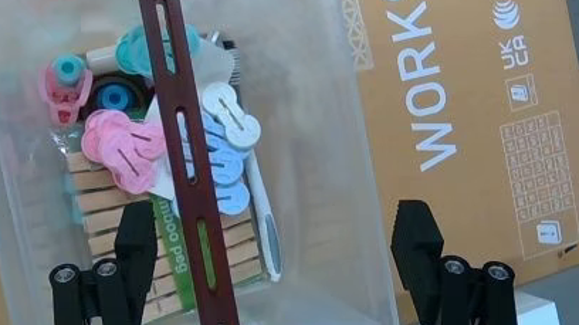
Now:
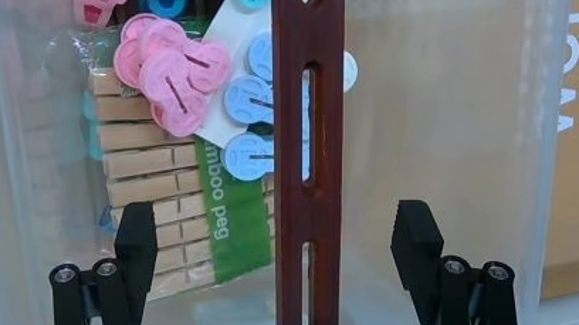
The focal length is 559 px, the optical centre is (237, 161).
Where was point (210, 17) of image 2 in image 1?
[148, 106]
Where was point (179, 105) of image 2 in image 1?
[131, 170]
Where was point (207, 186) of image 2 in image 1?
[165, 232]
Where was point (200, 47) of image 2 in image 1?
[142, 127]
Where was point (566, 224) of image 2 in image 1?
[475, 233]
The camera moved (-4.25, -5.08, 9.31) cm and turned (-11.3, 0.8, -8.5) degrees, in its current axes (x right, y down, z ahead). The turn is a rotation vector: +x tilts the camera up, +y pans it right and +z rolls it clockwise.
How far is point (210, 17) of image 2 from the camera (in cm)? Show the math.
In image 1: (148, 106)
Lens distortion: small
Without the rotation = (148, 106) rotated by (11.3, -0.8, 8.5) degrees = (154, -23)
Shift in x = 154 - 210 = -56 px
Pixels from centre = 154 - 237 = -83 px
Depth = (focal length * move right - pixels from centre * move ahead) / shift = (559 * (-4.25) - (-83) * 9.31) / (-56) = (-2375.75 - (-772.73)) / (-56) = -1603.02 / (-56) = 28.6 cm
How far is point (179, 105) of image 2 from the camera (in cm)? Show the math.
In image 1: (131, 170)
Lens distortion: small
Without the rotation = (131, 170) rotated by (11.3, -0.8, 8.5) degrees = (129, 42)
Shift in y = 42 - 105 = -63 px
Pixels from centre = 42 - 161 = -119 px
Depth = (focal length * move down - pixels from centre * move ahead) / shift = (559 * (-5.08) - (-119) * 9.31) / (-63) = (-2839.72 - (-1107.89)) / (-63) = -1731.83 / (-63) = 27.5 cm
